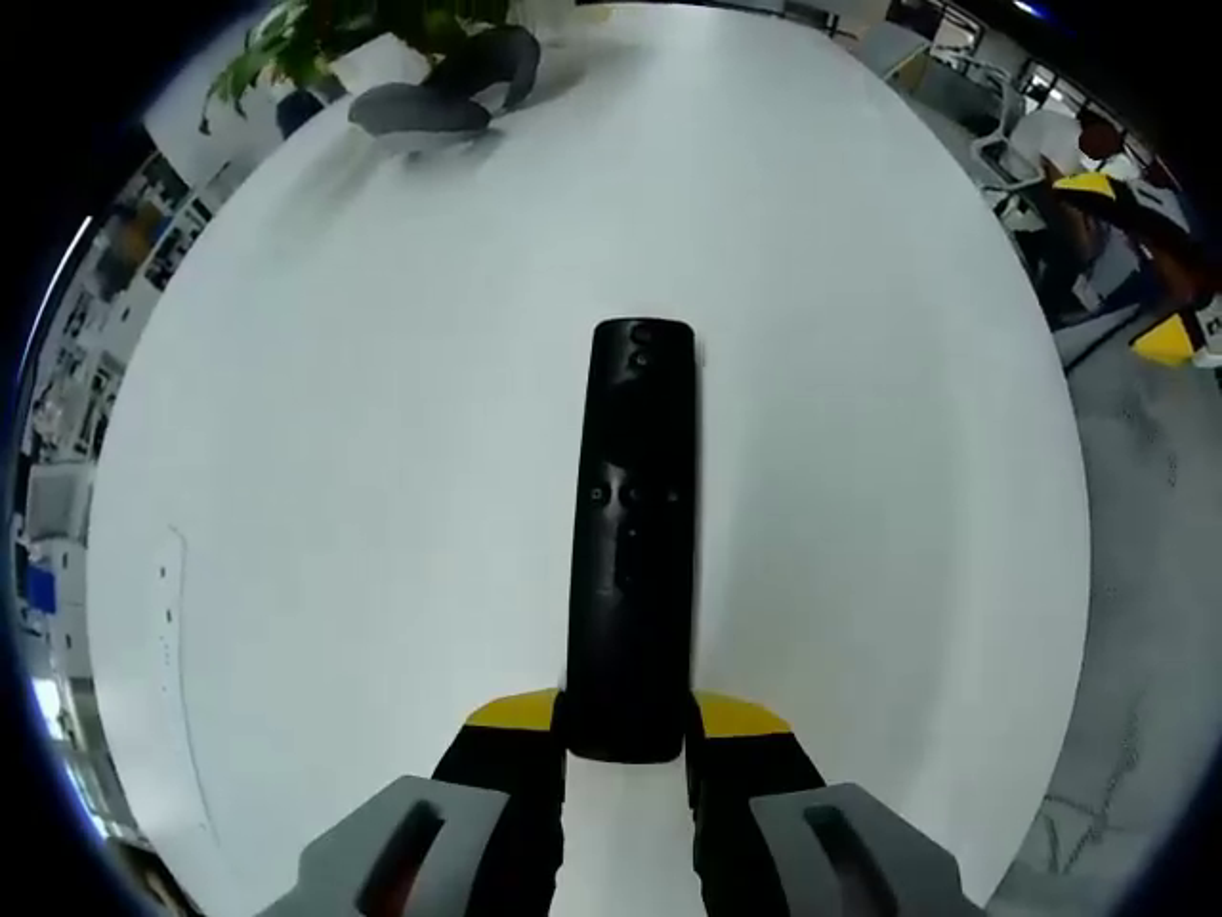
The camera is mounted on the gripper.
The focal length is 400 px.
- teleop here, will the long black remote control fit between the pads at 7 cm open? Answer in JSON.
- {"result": true}
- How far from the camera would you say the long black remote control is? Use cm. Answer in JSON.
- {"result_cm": 10.1}
